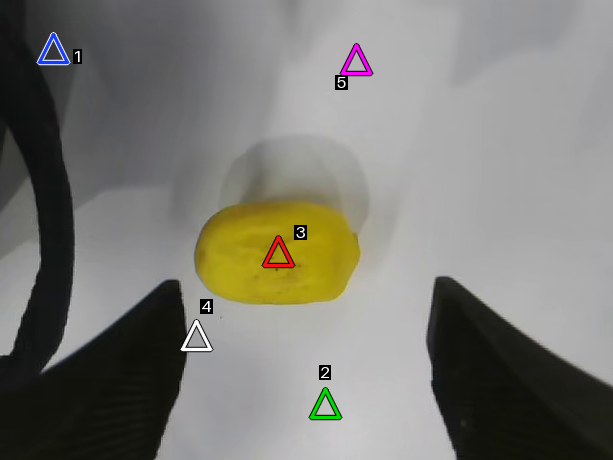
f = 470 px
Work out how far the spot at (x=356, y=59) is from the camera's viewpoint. ~21.9cm
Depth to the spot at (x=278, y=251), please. ~18.2cm
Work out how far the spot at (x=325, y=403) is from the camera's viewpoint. ~25.0cm
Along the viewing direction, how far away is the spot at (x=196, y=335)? ~25.7cm
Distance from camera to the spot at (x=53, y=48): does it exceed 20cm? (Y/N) Y
